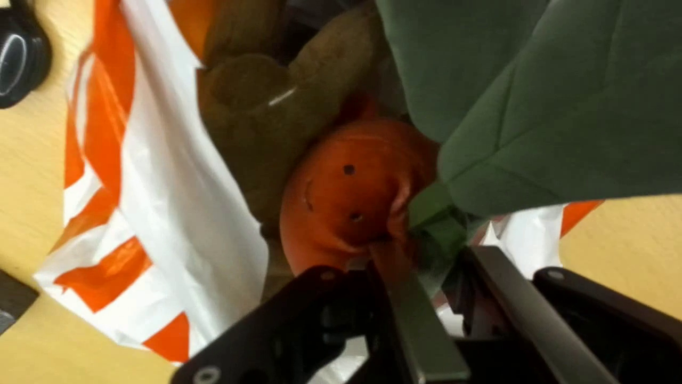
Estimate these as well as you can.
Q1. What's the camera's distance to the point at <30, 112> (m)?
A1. 0.249 m.

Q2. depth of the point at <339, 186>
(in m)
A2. 0.132 m from the camera.

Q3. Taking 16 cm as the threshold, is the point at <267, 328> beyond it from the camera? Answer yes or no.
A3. No

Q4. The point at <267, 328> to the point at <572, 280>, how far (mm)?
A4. About 92 mm apart.

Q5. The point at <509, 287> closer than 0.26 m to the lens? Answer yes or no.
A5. Yes

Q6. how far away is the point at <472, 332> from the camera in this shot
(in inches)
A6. The depth is 4.9 in.

